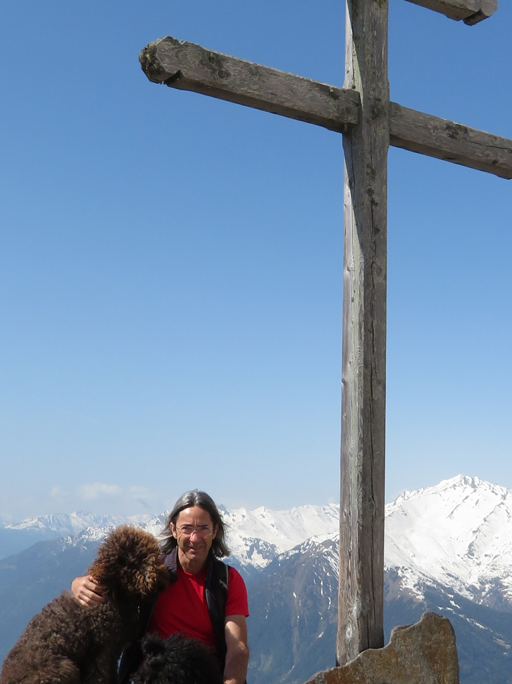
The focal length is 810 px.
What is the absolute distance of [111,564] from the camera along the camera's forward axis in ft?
18.1

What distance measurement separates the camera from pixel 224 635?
5739mm

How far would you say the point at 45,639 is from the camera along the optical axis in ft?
18.2

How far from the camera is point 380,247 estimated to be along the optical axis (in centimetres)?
613

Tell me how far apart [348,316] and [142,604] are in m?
2.55

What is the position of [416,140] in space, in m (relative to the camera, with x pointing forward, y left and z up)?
(6.51, -1.28, 1.61)

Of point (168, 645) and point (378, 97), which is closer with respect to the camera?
point (168, 645)

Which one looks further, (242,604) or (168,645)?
(242,604)

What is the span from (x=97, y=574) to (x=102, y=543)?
21cm

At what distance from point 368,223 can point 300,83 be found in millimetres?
1154

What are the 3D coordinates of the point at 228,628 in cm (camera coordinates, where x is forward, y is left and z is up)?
(572, 20, -201)

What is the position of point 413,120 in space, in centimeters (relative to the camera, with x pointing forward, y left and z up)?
(650, -126, 177)

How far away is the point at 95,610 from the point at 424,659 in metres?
2.32

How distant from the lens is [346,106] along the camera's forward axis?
6.19 meters

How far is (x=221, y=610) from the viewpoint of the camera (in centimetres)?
581

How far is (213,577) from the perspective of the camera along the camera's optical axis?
5.89 meters

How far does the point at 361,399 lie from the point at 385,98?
2.37 m

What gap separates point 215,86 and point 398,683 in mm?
4275

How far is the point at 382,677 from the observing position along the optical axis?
558 centimetres

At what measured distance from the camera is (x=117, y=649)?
560 cm
